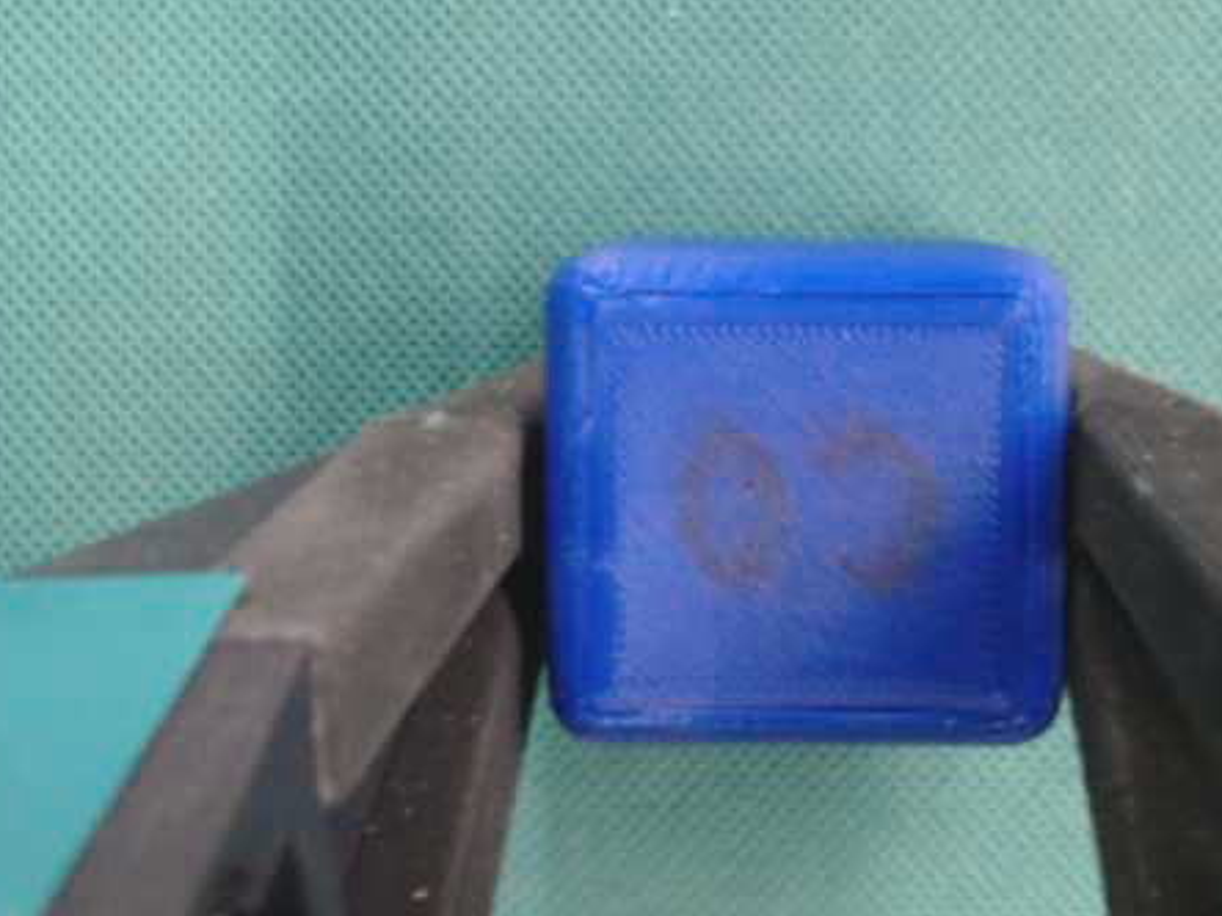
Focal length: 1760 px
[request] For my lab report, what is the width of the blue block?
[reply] 0.038 m
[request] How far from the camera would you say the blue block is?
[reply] 0.127 m
